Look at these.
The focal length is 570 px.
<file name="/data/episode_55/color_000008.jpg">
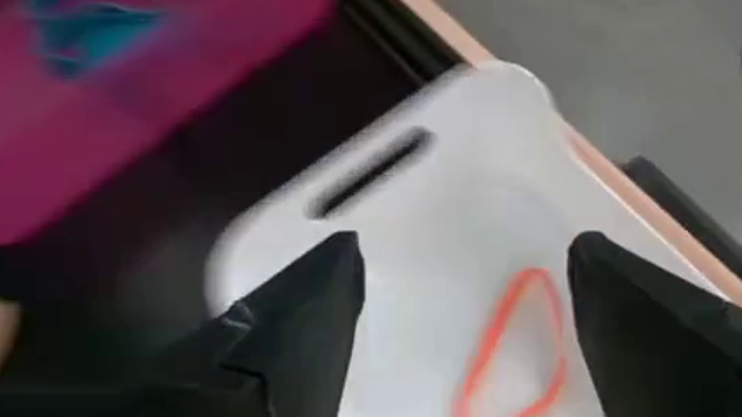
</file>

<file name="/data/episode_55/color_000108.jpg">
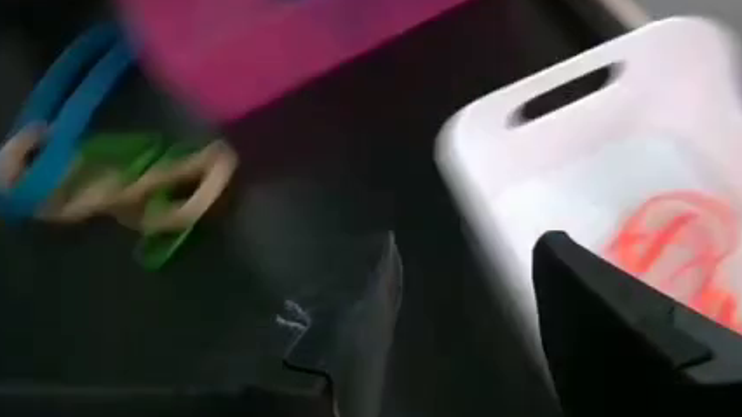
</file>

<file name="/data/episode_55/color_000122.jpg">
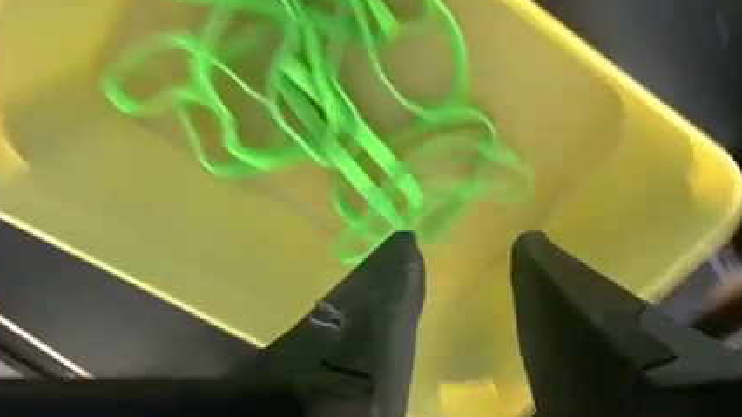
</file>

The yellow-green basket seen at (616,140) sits 21 cm from the camera.
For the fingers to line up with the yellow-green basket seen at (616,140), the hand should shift 6 cm to the right.
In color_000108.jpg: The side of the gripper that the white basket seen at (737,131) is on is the right.
